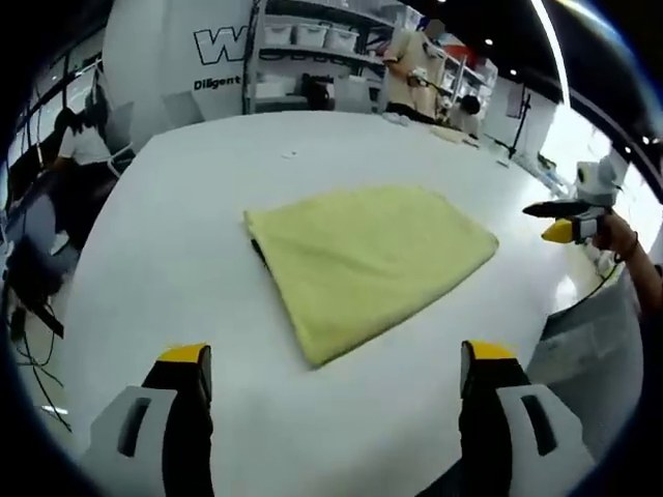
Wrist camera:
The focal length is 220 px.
distance camera the folded yellow garment at pixel (x=368, y=259)
In inches, please.

10.4 in

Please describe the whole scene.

A folded yellow cloth lies on a large white table, with a pair of black and grey gripper jaws with yellow parts in the foreground. Several people are around the table in a bright indoor workspace, and there are shelves and a wall with lettering in the background.

Check whether the surface at (x=301, y=276) lies at a greater depth than the surface at (x=477, y=191).

Nope

i need the depth for the surface at (x=334, y=124)
In inches, please.

29.3 in

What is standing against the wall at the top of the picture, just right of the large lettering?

It is a shelving unit with bins on it.

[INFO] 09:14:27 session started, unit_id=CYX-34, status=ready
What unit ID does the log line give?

The log line gives the unit ID as CYX-34.

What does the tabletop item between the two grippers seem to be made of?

Soft fabric

